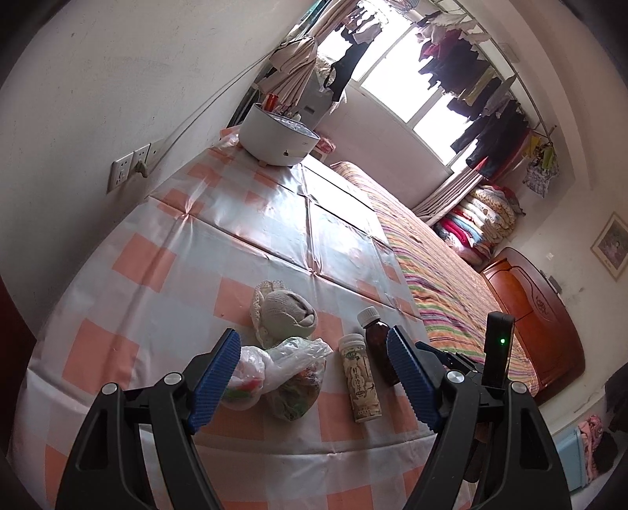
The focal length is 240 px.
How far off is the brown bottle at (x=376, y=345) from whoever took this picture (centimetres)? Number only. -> 29.7
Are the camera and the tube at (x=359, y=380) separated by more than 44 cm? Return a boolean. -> false
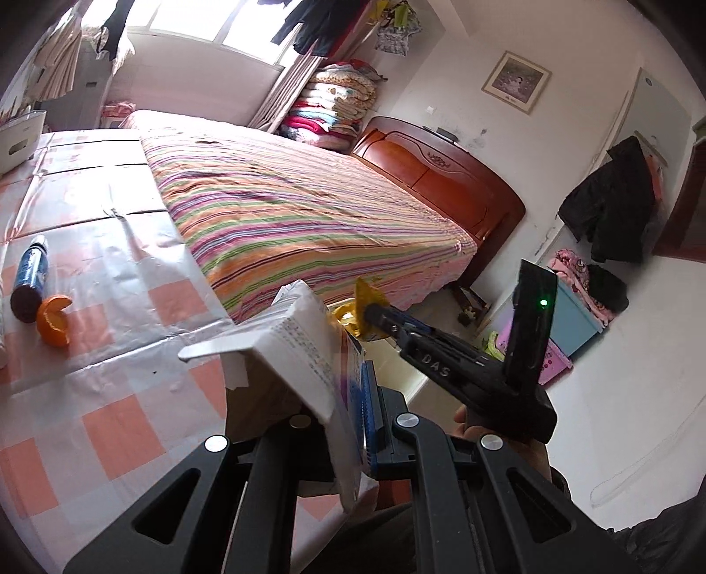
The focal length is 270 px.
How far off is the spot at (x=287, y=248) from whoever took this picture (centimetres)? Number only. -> 43.9
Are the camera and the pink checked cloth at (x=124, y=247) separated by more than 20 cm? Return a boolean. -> true
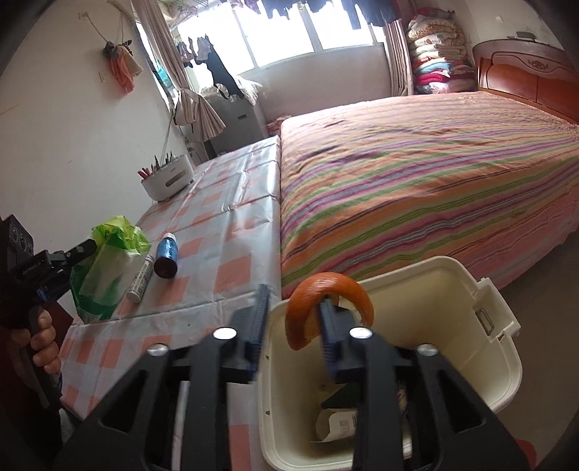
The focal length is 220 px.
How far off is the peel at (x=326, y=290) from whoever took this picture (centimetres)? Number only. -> 10.7
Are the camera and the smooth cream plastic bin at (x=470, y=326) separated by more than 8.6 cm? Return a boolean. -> true
